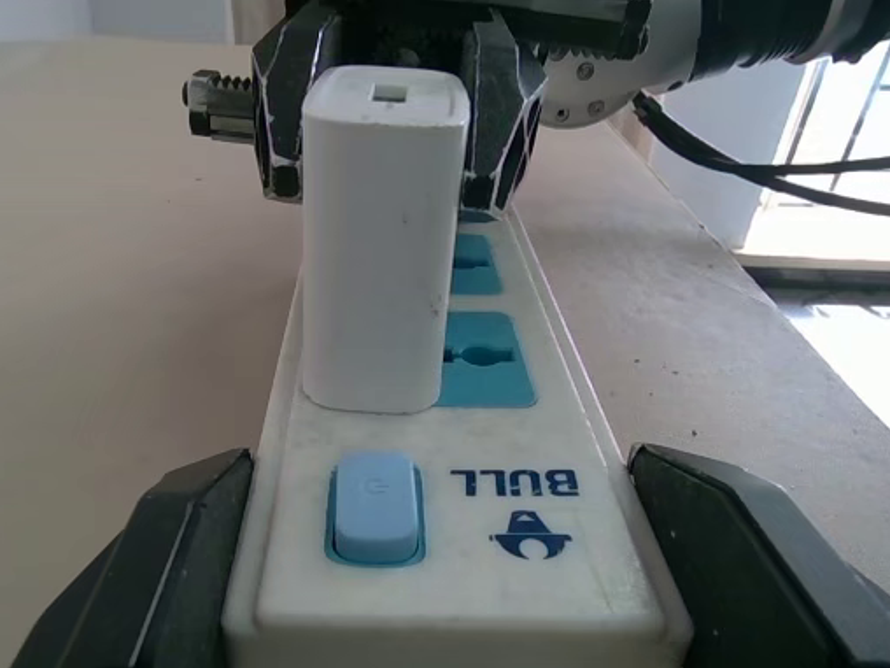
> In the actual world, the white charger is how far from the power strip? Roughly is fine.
0.04 m
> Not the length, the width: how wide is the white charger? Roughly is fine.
0.02 m
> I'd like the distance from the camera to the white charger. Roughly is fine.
0.10 m
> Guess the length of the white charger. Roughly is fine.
0.05 m
